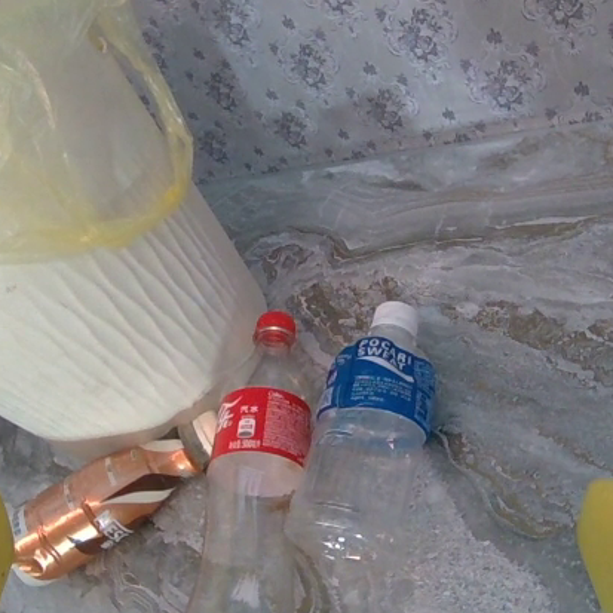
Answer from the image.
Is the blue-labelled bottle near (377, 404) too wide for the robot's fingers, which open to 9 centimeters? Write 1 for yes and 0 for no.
0
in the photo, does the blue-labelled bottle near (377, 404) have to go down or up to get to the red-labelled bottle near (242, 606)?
down
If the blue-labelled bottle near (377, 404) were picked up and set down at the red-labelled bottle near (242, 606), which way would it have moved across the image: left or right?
left
